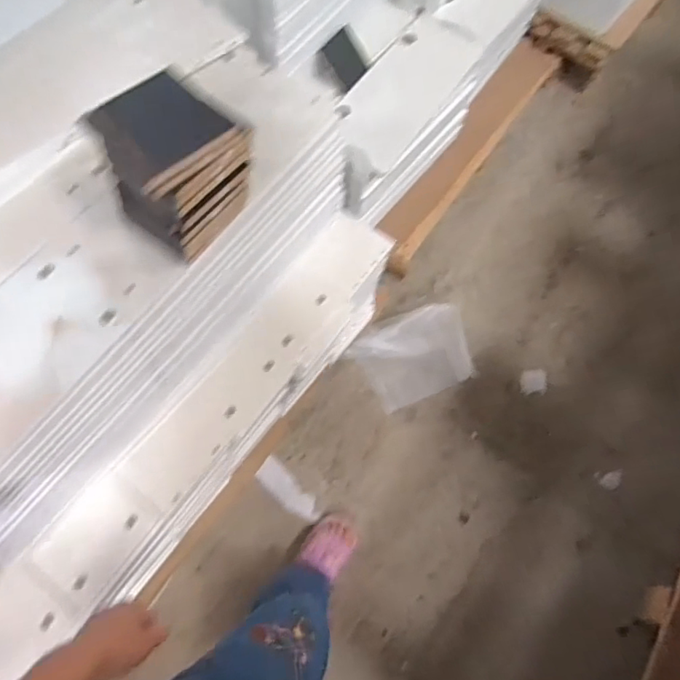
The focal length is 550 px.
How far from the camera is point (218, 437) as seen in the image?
2.992 feet

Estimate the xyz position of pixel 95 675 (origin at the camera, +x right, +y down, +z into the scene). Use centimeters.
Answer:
(-20.4, 27.7, 45.4)

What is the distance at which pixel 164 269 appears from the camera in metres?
0.678

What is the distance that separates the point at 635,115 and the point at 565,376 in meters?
0.978

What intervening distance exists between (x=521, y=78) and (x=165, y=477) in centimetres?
176.5

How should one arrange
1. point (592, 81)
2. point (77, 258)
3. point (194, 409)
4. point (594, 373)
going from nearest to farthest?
point (77, 258) → point (194, 409) → point (594, 373) → point (592, 81)

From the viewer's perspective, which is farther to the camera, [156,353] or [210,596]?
[210,596]

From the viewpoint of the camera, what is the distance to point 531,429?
143.4 centimetres

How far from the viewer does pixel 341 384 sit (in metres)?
1.338

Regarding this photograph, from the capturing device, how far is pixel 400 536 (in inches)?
50.20

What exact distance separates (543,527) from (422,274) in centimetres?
74.7

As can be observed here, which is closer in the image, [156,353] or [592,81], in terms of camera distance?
[156,353]

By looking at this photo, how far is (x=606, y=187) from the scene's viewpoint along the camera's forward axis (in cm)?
173.6

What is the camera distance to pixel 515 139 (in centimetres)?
172.0

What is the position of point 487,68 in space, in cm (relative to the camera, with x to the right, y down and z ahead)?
(43.7, -81.3, 162.6)

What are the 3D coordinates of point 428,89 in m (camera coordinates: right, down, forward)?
(0.218, -0.623, 1.348)

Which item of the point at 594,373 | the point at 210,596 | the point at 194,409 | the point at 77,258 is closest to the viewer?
the point at 77,258

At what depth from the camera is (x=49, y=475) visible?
65.6 cm

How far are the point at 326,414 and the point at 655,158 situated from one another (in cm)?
138.0

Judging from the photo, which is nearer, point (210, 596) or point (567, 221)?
point (210, 596)

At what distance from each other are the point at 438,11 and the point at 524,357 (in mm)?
934

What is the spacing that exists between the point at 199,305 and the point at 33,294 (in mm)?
213

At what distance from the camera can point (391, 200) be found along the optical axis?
139.0 cm
